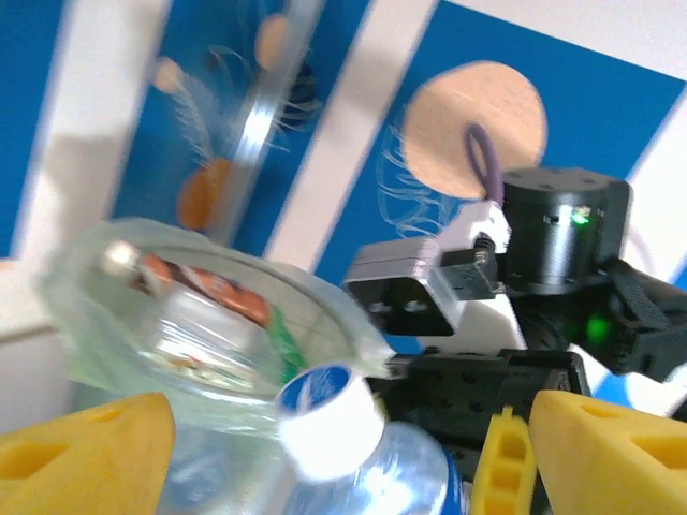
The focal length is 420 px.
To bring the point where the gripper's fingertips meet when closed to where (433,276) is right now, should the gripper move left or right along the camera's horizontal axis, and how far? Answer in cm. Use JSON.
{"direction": "right", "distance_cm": 3.3}

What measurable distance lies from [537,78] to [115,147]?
0.673 m

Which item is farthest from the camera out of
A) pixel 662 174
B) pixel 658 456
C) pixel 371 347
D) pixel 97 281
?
pixel 662 174

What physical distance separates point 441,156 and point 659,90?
1.077 ft

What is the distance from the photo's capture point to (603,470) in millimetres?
68

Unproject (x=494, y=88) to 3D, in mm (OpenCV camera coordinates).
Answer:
(253, -283, 707)

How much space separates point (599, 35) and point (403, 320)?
68.6cm

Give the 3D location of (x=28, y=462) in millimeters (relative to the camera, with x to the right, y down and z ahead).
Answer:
(-54, 35, 72)

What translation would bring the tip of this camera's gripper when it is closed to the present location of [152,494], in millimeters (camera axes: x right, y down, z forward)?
(-41, 14, -7)

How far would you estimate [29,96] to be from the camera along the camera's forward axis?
1.651 feet

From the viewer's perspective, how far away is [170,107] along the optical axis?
683 millimetres

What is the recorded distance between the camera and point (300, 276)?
531 millimetres

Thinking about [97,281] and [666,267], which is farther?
[666,267]

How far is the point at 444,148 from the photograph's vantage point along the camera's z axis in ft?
2.453

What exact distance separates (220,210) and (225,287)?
54.2cm

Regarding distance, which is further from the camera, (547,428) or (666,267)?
(666,267)

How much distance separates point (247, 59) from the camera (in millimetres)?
777

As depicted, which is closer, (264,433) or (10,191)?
(264,433)

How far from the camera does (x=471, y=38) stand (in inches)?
28.04

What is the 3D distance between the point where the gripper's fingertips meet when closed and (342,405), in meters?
0.027

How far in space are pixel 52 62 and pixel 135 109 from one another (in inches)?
5.22

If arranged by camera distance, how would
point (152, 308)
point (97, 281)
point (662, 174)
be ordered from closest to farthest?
point (152, 308) < point (97, 281) < point (662, 174)

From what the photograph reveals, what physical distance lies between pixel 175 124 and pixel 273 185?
23.7 cm

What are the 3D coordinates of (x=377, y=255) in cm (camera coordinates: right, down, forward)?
(1.4, 0.0, 18.3)

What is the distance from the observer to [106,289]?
1.239 ft

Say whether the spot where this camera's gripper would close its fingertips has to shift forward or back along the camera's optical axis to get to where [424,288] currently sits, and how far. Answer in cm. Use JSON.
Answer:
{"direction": "forward", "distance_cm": 7.3}

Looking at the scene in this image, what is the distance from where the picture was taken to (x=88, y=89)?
55.7cm
